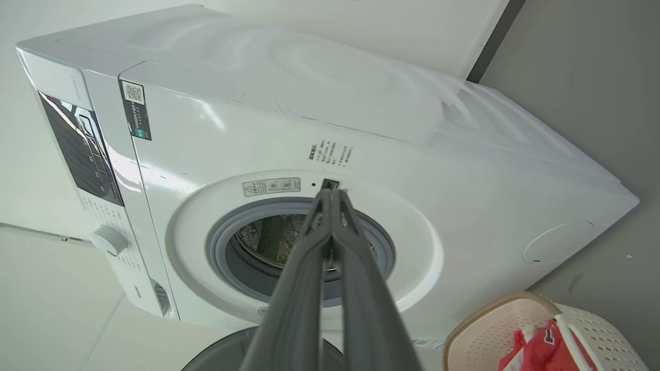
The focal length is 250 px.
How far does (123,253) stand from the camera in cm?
45.0

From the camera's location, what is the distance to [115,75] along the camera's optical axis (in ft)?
0.82

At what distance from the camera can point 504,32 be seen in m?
0.74

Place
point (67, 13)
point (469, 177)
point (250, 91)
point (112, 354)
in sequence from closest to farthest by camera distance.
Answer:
point (250, 91) < point (469, 177) < point (67, 13) < point (112, 354)

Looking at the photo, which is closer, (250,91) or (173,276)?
(250,91)

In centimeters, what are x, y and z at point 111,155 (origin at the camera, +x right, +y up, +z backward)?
(-27.3, 3.5, -31.4)

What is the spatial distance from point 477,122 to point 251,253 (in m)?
0.54

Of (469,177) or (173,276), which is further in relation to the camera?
(173,276)

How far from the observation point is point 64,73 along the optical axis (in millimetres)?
252

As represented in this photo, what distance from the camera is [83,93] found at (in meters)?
0.26

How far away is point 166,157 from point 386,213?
1.013 feet

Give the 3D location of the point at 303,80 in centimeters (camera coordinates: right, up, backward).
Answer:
(-3.6, 14.9, -37.0)

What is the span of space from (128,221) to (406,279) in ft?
1.65

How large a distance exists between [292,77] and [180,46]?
0.16m

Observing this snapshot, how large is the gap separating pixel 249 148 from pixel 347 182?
0.448ft

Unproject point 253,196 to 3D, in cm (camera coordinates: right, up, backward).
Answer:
(-10.9, -2.0, -37.4)

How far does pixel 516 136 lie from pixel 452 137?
0.597 ft

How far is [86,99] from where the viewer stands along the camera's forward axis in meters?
0.27

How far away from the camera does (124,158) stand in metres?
0.32

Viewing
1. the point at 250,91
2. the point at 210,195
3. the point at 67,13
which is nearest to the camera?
the point at 250,91

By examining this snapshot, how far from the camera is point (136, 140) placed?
0.974 ft

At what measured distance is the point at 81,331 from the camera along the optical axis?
3.187ft

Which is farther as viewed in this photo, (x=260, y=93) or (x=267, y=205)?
(x=267, y=205)
